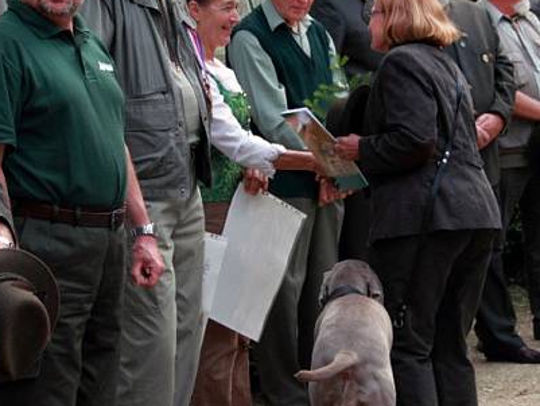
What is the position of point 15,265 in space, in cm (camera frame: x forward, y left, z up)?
(342, 62, -15)

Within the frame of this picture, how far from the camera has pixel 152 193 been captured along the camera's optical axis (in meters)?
4.68

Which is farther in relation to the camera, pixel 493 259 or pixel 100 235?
pixel 493 259

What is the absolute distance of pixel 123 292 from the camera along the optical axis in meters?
4.27

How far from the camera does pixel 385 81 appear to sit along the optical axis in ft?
16.8

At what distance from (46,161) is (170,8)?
1.10 m

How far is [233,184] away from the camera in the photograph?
18.8 feet

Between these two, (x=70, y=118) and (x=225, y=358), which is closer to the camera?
(x=70, y=118)

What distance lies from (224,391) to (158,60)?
1.55m

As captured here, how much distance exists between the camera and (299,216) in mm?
5715

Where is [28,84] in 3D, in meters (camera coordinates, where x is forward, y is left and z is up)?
(3.96, 0.68, 0.33)

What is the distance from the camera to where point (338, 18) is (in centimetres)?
677

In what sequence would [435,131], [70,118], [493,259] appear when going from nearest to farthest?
[70,118] → [435,131] → [493,259]

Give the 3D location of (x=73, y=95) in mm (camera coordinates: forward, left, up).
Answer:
(3985, 555, 304)

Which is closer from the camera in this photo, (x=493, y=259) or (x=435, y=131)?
(x=435, y=131)

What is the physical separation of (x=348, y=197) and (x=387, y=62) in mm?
1584

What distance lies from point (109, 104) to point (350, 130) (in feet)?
5.18

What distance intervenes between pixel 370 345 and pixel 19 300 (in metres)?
1.64

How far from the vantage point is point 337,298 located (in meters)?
4.89

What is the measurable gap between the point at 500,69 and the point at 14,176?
3819 millimetres

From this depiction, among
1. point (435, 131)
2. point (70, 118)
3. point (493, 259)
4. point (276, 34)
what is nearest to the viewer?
point (70, 118)

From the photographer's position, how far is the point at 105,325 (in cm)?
420

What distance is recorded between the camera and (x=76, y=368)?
4056 mm
